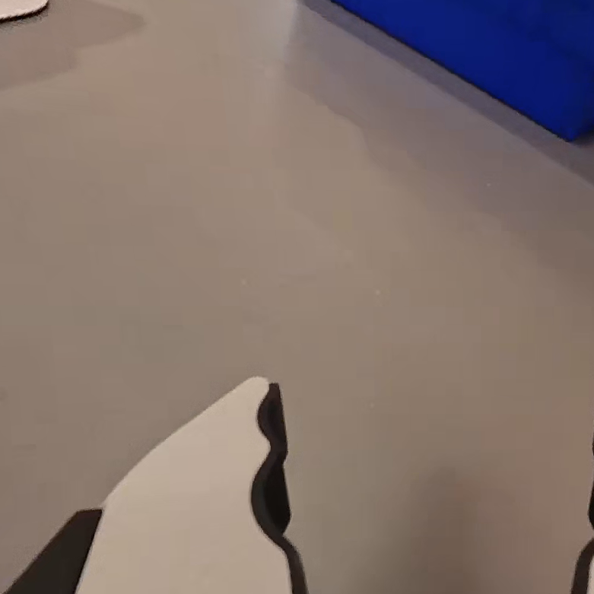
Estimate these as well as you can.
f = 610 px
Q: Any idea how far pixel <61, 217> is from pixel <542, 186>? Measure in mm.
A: Looks like 260 mm.
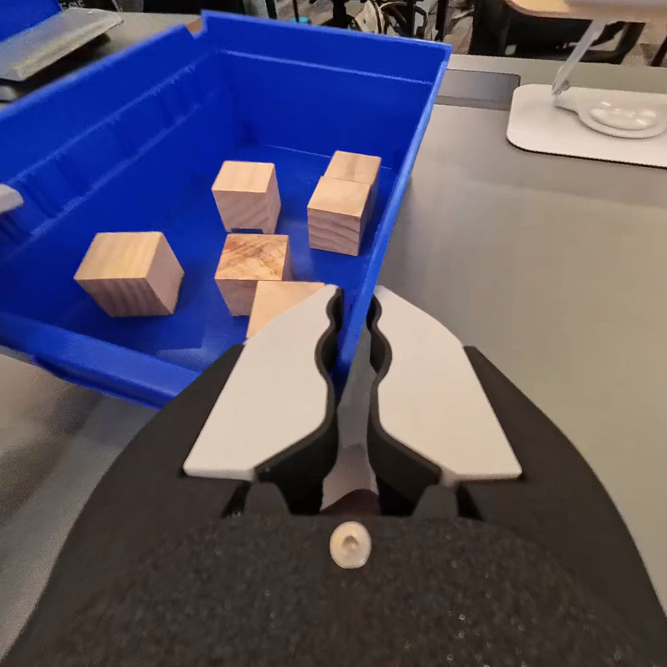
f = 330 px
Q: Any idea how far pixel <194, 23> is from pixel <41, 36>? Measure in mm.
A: Looks like 242 mm.
